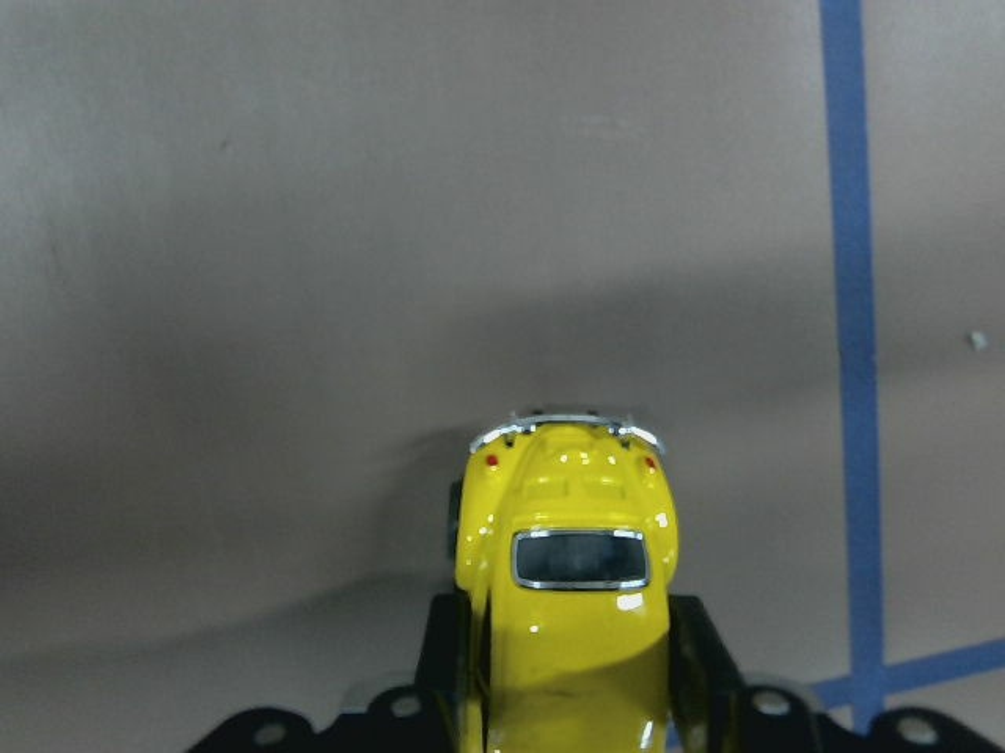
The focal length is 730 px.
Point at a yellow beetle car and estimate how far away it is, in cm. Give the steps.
Position in the image: (567, 526)
Edges: (456, 583), (668, 583)
Span in the image = 668 - 456 = 212 px
True span ≈ 4.1 cm
Distance = focal length · true span / span in the image = 730 · 4.1 / 212 = 14.1 cm
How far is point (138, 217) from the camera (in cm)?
15.3
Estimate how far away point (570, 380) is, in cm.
17.2
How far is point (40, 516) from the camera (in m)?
0.16
